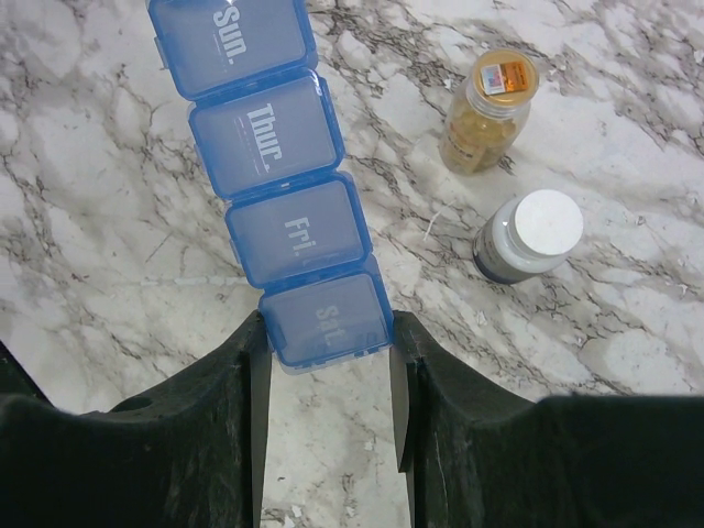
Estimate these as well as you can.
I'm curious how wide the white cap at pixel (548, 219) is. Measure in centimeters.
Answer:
About 3.8 centimeters across.
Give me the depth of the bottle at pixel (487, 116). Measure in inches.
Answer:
10.2 inches or so.
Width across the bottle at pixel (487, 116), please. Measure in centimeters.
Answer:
Best guess: 4.7 centimeters.
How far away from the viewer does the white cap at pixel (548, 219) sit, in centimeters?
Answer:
Its depth is about 24.2 centimeters.
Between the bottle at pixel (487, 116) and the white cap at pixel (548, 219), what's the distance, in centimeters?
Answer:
I get 7.2 centimeters.
